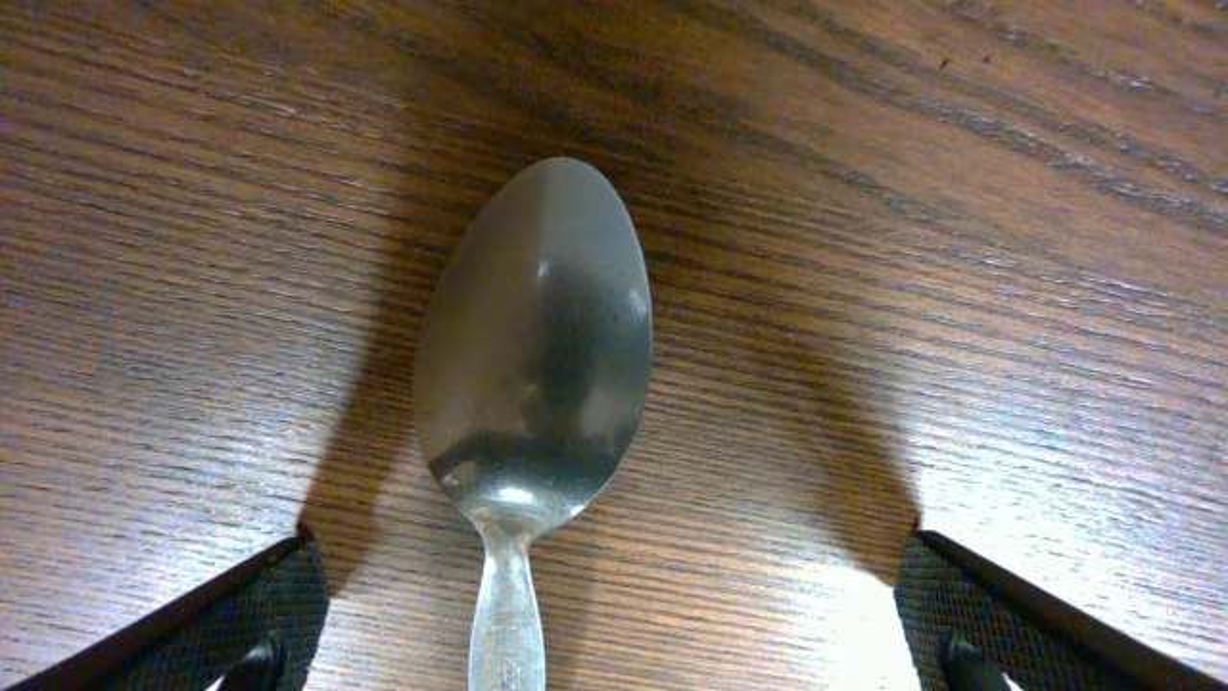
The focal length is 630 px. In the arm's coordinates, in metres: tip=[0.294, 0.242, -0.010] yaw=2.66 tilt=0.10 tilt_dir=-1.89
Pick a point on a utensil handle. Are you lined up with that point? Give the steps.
Utensil handle: pixel (505, 643)
Going straight down, the gripper lands at: (610, 560)
Error right in the picture ≈ -0.013 m
Error up in the picture ≈ -0.002 m
Picture right, in the arm's axes = (cos(yaw), sin(yaw)) = (cos(2.66), sin(2.66)) = (-0.886, 0.463)
Picture up, in the arm's axes = (-sin(yaw), cos(yaw)) = (-0.463, -0.886)
Move = error right · picture right + error up · picture up = -0.013 · (-0.886, 0.463) + (-0.002) · (-0.463, -0.886) = (0.012, -0.004) m
New position = tip + move = (0.294, 0.242) + (0.012, -0.004) = (0.306, 0.238) m
Length of the move = √(0.012² + (-0.004)²) = 0.013 m
Lined up (within 0.02 m)? 0.013 < 0.02, so yes
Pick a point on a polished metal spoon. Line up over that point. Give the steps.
Polished metal spoon: pixel (534, 348)
Going straight down, the gripper lands at: (610, 560)
Error right in the picture ≈ -0.007 m
Error up in the picture ≈ 0.040 m
Picture right, in the arm's axes = (cos(yaw), sin(yaw)) = (cos(2.66), sin(2.66)) = (-0.886, 0.463)
Picture up, in the arm's axes = (-sin(yaw), cos(yaw)) = (-0.463, -0.886)
Move = error right · picture right + error up · picture up = -0.007 · (-0.886, 0.463) + 0.040 · (-0.463, -0.886) = (-0.012, -0.039) m
New position = tip + move = (0.294, 0.242) + (-0.012, -0.039) = (0.282, 0.203) m
Length of the move = √((-0.012)² + (-0.039)²) = 0.041 m
Lined up before the move (within 0.02 m)? 0.041 ≥ 0.02, so no
